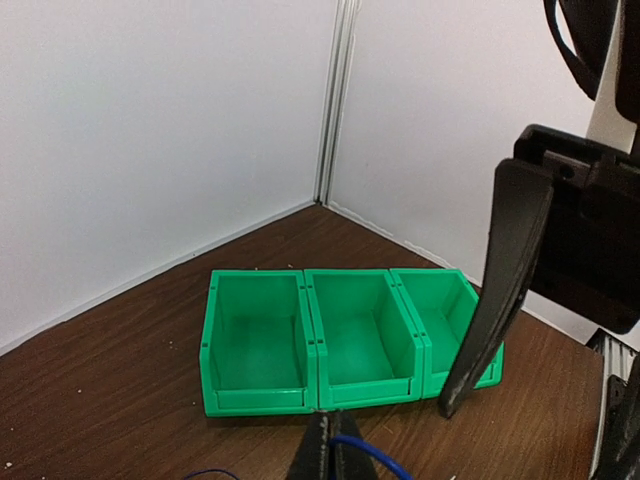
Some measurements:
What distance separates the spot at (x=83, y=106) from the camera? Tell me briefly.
Looks like 328 millimetres.
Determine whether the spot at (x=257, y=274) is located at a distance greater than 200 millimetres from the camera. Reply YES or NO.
YES
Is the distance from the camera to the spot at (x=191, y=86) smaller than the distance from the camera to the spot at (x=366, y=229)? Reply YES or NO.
YES
